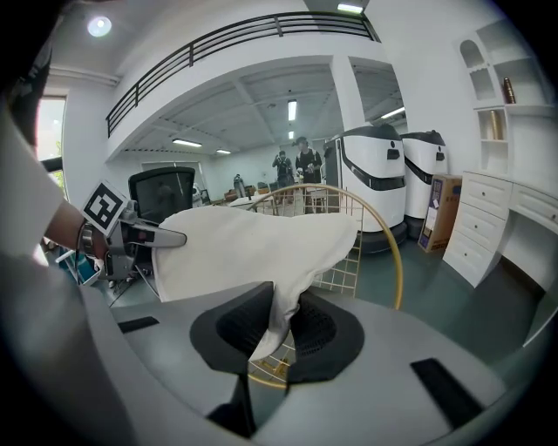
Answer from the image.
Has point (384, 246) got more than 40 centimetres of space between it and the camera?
Yes
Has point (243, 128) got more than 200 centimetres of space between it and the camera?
Yes
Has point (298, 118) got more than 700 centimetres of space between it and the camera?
No
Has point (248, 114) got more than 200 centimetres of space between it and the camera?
Yes
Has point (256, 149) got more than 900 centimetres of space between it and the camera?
No
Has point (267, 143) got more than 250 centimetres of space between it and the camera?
Yes
